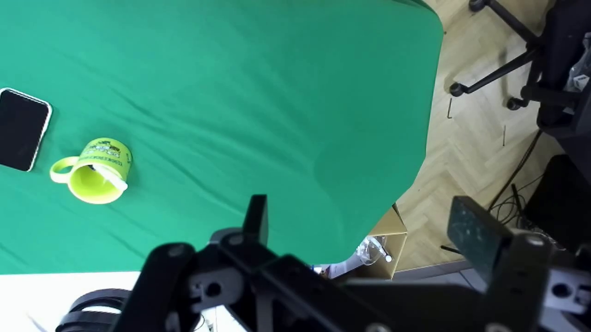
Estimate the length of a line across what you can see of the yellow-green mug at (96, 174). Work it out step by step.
True span ≈ 10.2 cm
Endpoints: (82, 150), (112, 201)
Span in pixels = √((112 − 82)² + (201 − 150)²) = 59 px
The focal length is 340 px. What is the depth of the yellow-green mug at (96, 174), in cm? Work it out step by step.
Depth = focal length × true span ÷ span in pixels = 340 × 10.2 ÷ 59 = 58.8 cm
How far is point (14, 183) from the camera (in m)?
0.644
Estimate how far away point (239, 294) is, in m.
0.117
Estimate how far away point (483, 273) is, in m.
0.134
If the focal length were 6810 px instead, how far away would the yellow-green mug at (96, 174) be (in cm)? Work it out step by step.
Depth = focal length × true span ÷ span in pixels = 6810 × 10.2 ÷ 59 = 1177.3 cm
